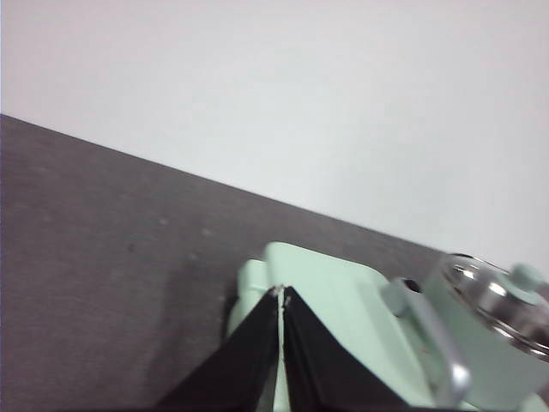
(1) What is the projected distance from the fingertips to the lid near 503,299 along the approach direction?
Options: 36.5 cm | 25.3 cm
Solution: 25.3 cm
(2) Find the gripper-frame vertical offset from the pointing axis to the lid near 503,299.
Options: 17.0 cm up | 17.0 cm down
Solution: 17.0 cm down
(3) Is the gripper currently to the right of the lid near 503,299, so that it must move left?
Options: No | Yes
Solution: No
